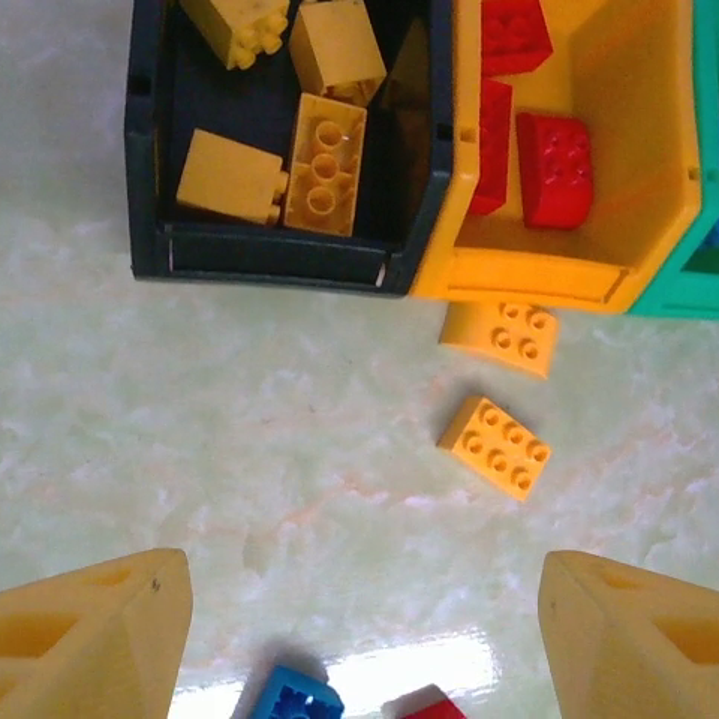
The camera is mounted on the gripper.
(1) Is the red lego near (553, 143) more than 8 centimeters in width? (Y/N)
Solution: N
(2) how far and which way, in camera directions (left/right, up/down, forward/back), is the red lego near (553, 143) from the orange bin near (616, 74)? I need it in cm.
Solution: 3.2 centimeters to the left, then 3.5 centimeters down, then 0.4 centimeters forward
